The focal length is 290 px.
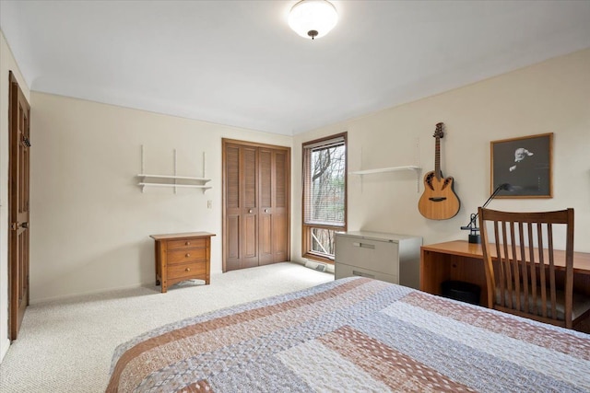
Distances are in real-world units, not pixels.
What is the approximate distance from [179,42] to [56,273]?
9.44 feet

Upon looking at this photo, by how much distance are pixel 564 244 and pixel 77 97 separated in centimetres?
500

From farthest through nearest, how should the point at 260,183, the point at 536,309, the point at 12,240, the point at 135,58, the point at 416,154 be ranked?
1. the point at 260,183
2. the point at 416,154
3. the point at 135,58
4. the point at 12,240
5. the point at 536,309

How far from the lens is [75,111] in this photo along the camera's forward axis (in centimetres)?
338

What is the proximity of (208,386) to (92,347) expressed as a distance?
2109 millimetres

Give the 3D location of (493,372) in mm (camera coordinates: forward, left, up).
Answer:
(831, -565, -501)

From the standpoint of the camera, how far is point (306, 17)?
1956mm

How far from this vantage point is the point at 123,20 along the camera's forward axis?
2.14 meters

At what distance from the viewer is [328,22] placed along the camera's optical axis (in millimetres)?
2014

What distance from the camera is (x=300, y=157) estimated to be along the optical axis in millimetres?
5043

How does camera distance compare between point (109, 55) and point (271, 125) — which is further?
point (271, 125)

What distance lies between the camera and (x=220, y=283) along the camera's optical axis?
3.93m

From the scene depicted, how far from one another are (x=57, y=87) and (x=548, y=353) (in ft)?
14.6

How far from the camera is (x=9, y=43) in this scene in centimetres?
225

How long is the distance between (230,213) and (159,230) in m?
1.04

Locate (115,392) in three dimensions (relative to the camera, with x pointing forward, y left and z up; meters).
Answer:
(0.87, 0.53, -0.58)

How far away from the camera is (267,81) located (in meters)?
3.23

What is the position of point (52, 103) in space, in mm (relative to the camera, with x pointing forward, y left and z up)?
(3254, 2706, 1037)

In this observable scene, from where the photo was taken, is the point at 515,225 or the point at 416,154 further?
the point at 416,154

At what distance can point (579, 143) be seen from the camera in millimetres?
2258

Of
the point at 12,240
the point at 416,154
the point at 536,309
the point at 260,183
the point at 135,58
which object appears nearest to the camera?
the point at 536,309

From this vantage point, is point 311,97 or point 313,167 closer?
point 311,97

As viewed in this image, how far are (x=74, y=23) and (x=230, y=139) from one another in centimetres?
249
